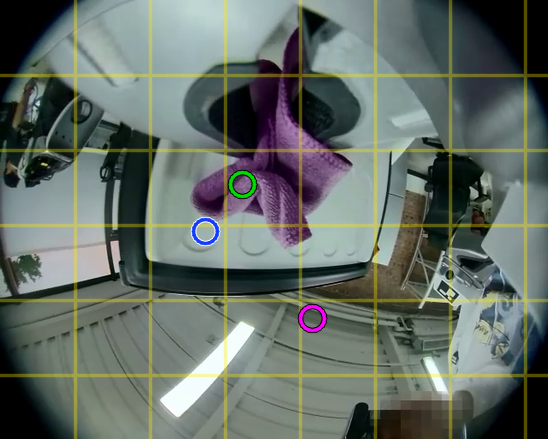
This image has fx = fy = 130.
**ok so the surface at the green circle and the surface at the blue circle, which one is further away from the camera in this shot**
the surface at the blue circle

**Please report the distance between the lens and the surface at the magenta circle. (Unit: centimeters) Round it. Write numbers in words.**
one hundred sixty-six centimetres

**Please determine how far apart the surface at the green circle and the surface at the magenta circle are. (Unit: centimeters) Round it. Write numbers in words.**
two hundred twenty-eight centimetres

